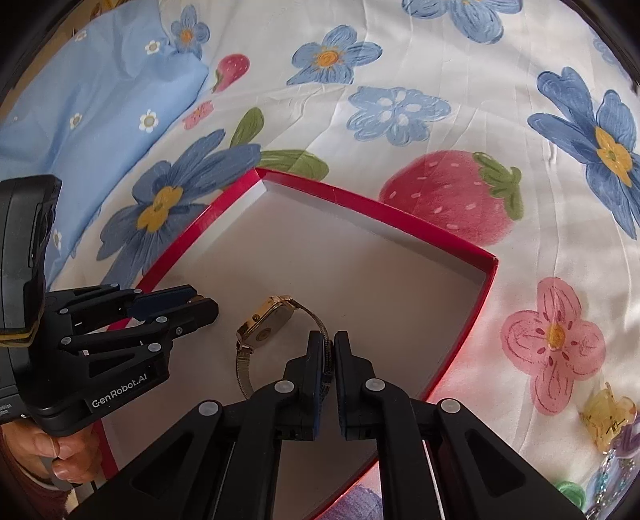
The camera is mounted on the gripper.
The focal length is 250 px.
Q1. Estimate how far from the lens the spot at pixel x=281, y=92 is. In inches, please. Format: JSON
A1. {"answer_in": 11.0}

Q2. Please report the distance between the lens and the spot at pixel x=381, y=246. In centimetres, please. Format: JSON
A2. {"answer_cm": 15.4}

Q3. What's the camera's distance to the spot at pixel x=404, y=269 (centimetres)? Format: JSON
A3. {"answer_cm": 14.2}

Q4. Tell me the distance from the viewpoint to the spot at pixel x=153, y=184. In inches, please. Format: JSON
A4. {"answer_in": 11.7}

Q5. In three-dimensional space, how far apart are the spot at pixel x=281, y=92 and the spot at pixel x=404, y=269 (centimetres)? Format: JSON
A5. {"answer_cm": 31.4}

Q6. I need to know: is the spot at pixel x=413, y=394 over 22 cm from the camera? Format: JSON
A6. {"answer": false}

